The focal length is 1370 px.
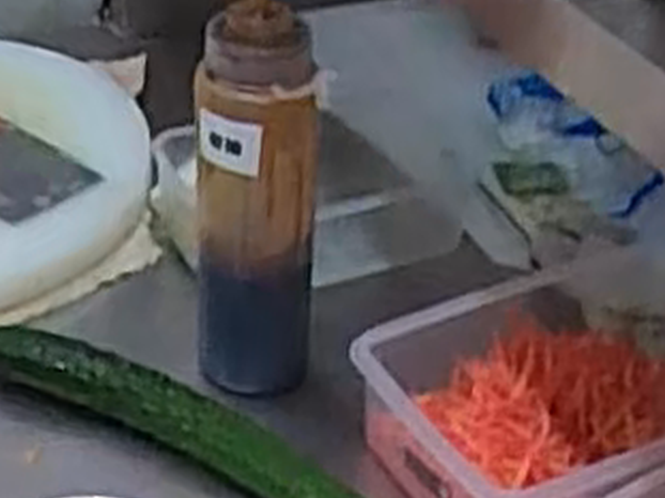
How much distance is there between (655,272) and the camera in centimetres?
88.3

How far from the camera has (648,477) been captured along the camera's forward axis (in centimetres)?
68.5

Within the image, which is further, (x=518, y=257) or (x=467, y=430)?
(x=518, y=257)

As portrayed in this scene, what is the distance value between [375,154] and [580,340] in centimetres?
34.5

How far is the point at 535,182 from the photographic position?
1.068m

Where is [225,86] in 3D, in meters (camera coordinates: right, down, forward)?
(-0.056, -0.085, 0.727)

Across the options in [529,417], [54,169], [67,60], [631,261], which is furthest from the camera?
[67,60]

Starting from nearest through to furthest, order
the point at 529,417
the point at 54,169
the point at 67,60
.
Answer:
the point at 529,417, the point at 54,169, the point at 67,60

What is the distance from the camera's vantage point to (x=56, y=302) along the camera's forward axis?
0.919m

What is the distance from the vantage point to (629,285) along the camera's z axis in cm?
87.8

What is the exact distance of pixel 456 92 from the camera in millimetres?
1133

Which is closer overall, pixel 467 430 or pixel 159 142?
pixel 467 430

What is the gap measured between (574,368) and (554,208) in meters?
0.280

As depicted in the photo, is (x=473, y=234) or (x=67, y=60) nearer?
(x=473, y=234)

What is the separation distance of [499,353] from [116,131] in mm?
439

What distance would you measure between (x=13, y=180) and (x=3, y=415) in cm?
19.6

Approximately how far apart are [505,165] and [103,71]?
1.109ft

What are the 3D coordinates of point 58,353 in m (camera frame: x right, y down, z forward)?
(-0.161, 0.062, 0.801)

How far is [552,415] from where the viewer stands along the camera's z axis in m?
0.770

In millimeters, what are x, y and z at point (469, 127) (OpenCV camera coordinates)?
(108, -96, 1099)

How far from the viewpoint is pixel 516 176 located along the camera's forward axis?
3.531ft

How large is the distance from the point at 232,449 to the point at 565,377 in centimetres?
19.3

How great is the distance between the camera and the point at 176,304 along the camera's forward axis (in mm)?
921
